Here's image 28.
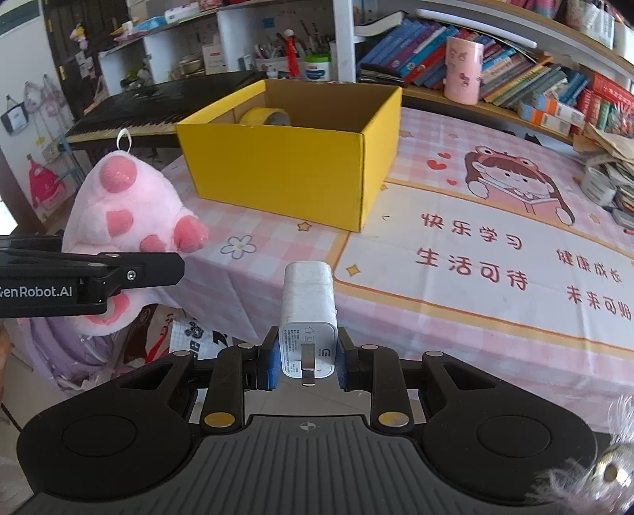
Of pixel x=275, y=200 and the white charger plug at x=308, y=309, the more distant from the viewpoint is pixel x=275, y=200.
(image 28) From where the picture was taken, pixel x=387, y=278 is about 11 inches away.
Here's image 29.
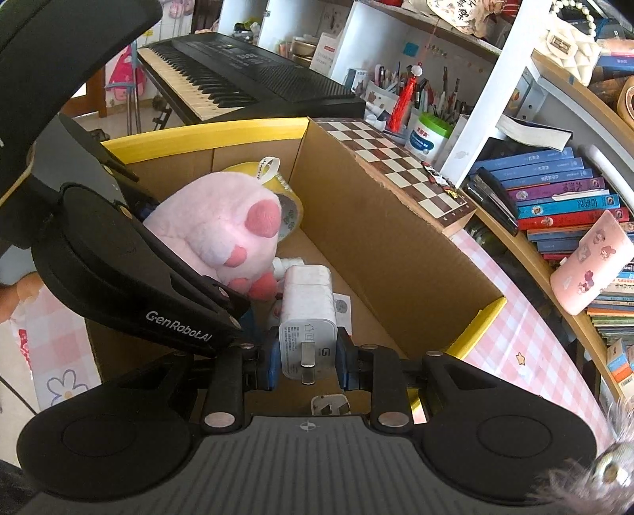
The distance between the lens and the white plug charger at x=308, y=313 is 5 inches.
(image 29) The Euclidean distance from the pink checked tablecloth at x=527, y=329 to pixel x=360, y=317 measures 11 inches.
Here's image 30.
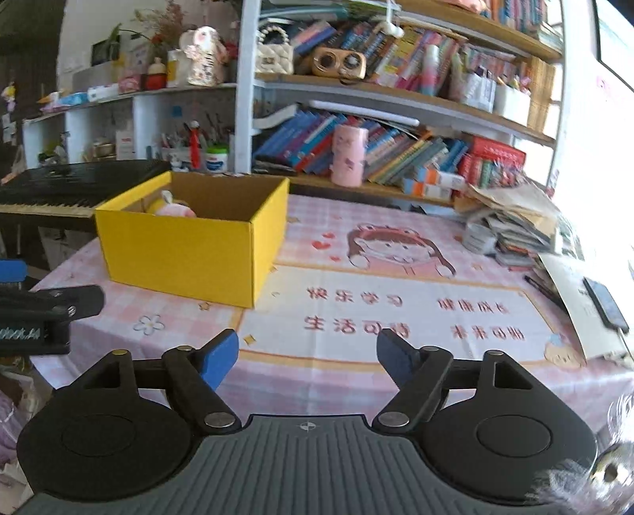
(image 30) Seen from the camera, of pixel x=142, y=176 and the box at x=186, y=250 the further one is pixel x=142, y=176.
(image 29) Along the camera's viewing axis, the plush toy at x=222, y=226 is 6 inches out.
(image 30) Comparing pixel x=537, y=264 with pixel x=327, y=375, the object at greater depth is pixel x=537, y=264.
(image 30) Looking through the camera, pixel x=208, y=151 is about 32 inches away.
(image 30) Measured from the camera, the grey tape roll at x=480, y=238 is 22 inches away.
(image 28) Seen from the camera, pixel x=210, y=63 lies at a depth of 32 inches.
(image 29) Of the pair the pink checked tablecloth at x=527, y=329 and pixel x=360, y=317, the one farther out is the pink checked tablecloth at x=527, y=329.
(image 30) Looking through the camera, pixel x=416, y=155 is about 30 inches away.
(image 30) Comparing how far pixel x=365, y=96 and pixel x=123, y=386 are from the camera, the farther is pixel x=365, y=96.
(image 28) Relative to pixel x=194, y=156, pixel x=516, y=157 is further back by 4 inches.
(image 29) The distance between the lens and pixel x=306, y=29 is 32 inches.
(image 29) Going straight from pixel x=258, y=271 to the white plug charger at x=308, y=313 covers 2 inches.
